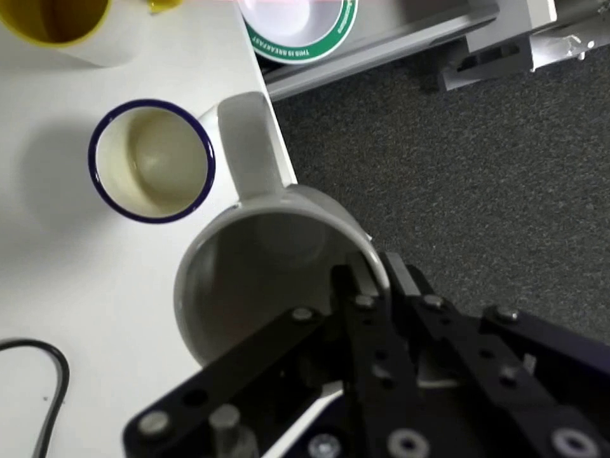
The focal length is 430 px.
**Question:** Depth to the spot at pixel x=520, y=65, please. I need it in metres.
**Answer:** ~1.034 m.

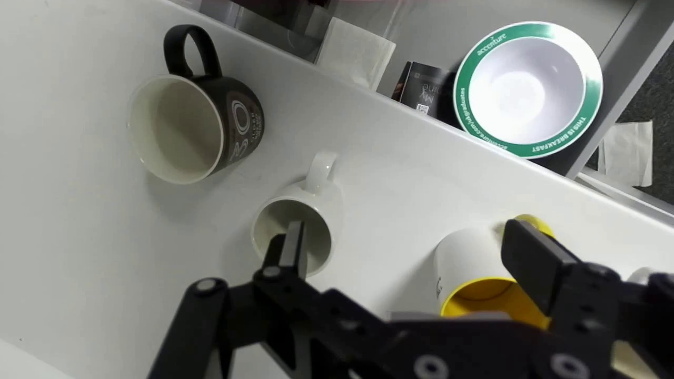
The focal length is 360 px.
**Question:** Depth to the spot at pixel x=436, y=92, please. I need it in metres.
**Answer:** ~0.497 m.

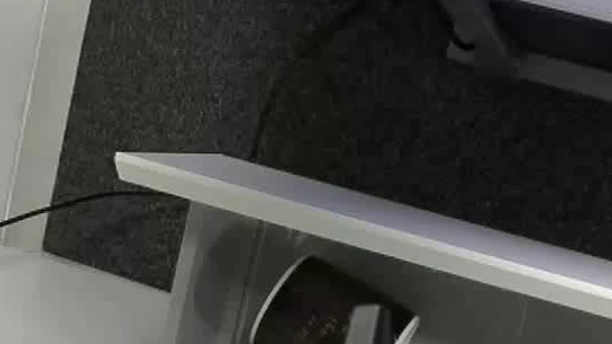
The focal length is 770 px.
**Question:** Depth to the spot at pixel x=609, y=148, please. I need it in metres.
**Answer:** ~1.229 m.

